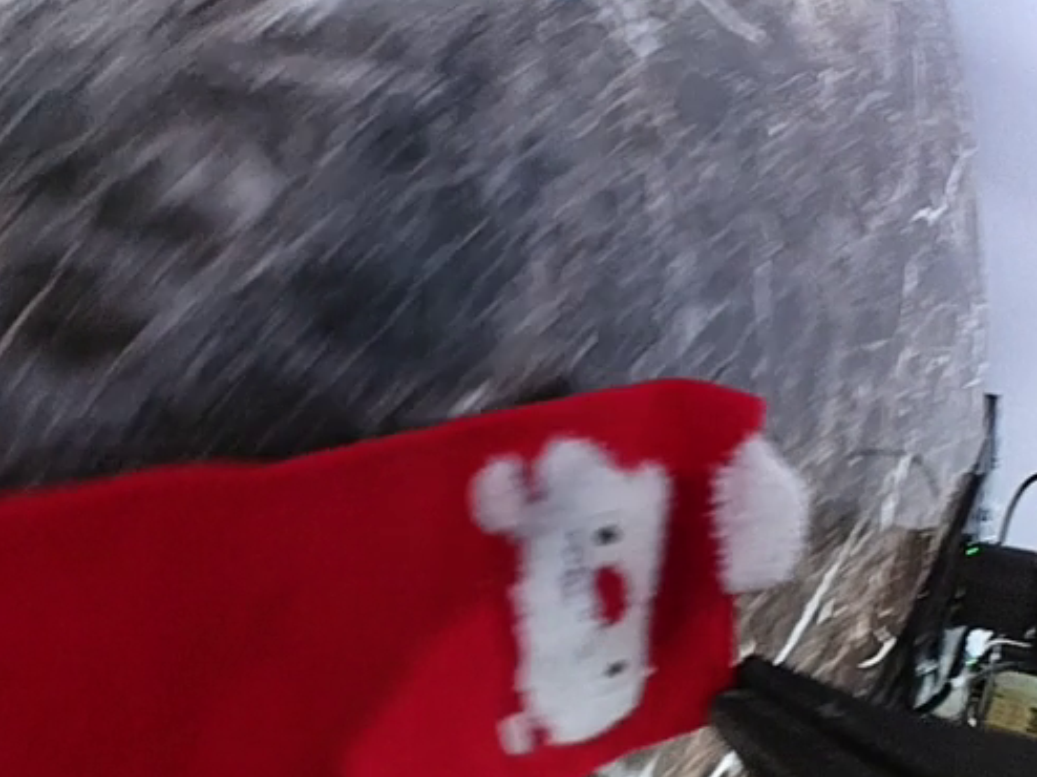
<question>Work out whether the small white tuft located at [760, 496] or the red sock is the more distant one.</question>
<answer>small white tuft</answer>
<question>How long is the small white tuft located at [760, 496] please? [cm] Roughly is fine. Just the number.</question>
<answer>3</answer>
